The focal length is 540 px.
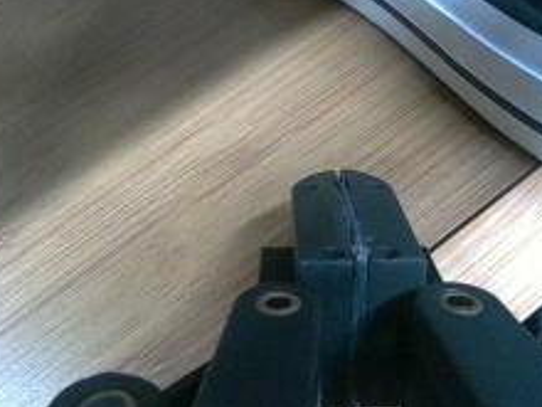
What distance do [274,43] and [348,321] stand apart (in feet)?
0.288

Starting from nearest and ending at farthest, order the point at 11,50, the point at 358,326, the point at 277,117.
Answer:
the point at 358,326 → the point at 277,117 → the point at 11,50

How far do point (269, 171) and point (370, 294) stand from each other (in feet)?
0.176

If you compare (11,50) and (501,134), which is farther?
(11,50)

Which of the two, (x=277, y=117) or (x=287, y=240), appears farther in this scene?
(x=277, y=117)

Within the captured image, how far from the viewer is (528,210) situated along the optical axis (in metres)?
0.106

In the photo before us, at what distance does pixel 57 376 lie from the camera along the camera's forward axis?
0.374 ft

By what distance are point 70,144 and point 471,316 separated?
4.30 inches

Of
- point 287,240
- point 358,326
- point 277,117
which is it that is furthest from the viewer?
point 277,117

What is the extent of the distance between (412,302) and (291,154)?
0.060m

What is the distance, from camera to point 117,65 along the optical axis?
0.487ft

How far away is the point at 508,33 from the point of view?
0.102m

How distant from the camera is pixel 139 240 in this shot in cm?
12.4

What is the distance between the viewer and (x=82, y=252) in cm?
12.5

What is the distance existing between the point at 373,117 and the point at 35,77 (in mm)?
95

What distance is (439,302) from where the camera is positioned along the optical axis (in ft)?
0.237

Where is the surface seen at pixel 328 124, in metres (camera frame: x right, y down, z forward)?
(0.014, -0.019, 0.128)

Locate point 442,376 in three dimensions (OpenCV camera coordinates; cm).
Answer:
(2.1, 2.1, 6.3)

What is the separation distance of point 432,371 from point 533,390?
1.3 cm

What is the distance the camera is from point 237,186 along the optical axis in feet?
0.411

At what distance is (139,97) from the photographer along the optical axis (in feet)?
0.466

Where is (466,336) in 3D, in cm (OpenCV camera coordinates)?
(2.4, 1.6, 6.5)

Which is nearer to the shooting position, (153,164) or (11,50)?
(153,164)
